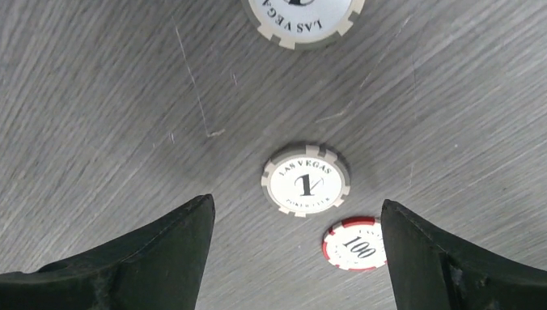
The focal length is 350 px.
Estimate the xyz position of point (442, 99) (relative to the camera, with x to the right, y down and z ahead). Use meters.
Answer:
(0.065, -0.021, 0.130)

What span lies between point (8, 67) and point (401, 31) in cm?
14.4

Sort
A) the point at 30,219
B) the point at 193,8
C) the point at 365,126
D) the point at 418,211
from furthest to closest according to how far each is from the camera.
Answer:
the point at 30,219, the point at 418,211, the point at 365,126, the point at 193,8

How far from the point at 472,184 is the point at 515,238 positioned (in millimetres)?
50

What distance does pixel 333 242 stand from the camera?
17.7 centimetres

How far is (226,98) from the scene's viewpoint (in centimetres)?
13.8

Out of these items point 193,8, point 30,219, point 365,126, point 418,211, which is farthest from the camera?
point 30,219

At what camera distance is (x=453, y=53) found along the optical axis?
119 millimetres

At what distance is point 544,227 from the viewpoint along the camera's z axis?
0.536 feet

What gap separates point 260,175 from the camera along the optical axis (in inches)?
6.26

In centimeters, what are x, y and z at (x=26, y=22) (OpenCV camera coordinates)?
(-8.4, -4.5, 12.8)

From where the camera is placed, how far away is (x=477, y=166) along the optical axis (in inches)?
5.74

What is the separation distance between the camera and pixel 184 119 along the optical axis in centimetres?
14.5

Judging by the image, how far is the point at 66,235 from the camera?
0.195 m

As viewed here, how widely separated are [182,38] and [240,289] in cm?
15.1

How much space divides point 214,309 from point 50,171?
128 mm

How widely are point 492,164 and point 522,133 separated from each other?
0.058ft

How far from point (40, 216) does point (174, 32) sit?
128 mm

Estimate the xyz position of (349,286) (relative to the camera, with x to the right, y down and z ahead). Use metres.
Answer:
(0.046, 0.079, 0.204)

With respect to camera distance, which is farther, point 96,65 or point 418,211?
point 418,211

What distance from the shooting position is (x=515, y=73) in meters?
0.121

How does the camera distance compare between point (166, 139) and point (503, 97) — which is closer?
point (503, 97)
